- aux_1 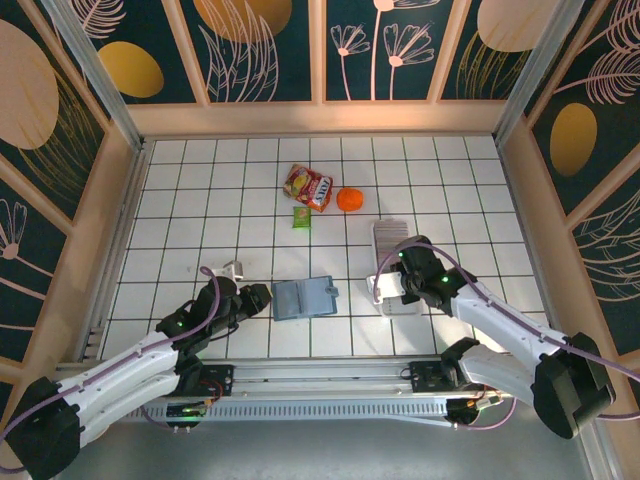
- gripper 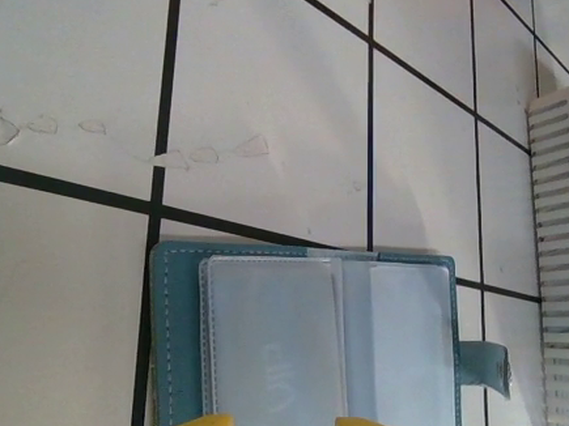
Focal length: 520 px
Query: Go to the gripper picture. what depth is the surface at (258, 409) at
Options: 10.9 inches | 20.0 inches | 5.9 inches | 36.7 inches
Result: 5.9 inches
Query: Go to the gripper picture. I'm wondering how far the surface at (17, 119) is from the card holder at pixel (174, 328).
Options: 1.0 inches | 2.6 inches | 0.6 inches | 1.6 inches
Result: 2.6 inches
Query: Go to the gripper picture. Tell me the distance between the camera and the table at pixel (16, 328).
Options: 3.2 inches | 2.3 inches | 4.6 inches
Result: 4.6 inches
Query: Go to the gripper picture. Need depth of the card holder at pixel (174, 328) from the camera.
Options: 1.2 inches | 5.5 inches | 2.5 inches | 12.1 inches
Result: 5.5 inches
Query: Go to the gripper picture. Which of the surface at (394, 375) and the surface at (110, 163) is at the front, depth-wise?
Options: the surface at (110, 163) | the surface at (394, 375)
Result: the surface at (110, 163)
